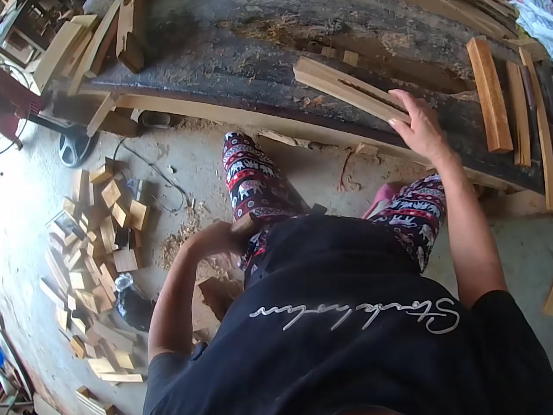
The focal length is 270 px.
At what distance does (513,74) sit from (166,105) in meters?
1.027

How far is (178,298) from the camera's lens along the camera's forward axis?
407 millimetres

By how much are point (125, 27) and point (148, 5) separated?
17.2cm

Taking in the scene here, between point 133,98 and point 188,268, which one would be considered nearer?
point 188,268

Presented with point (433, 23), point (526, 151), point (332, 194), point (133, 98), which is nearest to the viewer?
point (526, 151)

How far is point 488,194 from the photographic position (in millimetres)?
913

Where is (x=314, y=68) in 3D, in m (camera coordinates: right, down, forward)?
(0.060, -0.252, 0.436)

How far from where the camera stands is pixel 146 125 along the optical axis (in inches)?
48.71

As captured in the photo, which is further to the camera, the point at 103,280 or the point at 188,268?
the point at 103,280

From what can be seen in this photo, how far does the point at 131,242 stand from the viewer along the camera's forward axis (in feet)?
3.902

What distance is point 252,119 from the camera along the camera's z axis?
74.1cm

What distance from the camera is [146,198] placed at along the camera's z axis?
121.8 cm

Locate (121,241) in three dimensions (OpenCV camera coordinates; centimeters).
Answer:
(-79.1, 17.6, 118.3)

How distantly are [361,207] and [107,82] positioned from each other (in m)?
1.057

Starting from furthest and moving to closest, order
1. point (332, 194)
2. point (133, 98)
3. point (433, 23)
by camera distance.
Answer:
point (332, 194), point (133, 98), point (433, 23)

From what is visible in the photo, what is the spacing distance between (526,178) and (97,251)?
1745 mm

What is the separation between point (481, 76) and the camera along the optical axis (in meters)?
0.414

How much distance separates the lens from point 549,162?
0.390 m

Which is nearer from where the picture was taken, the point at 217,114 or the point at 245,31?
the point at 245,31

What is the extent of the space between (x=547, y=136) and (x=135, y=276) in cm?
172.2

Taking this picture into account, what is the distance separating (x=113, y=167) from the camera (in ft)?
4.155

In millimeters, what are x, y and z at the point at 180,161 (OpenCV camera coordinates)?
(-464, -206, 1209)

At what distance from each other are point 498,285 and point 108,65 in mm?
955
